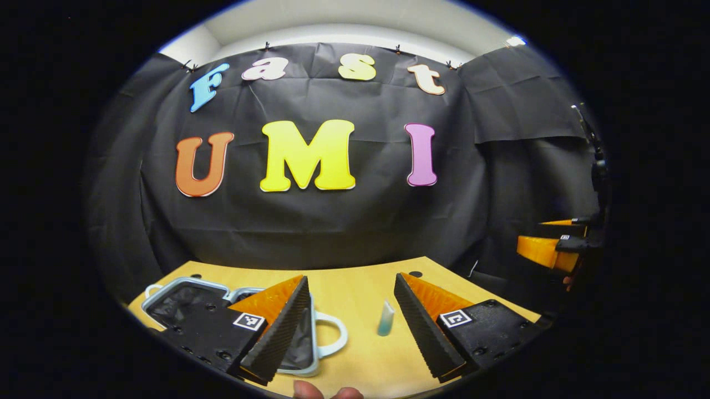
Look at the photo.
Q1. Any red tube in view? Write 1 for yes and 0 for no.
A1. 0

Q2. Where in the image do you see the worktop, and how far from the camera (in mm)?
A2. x=355, y=287, 511 mm

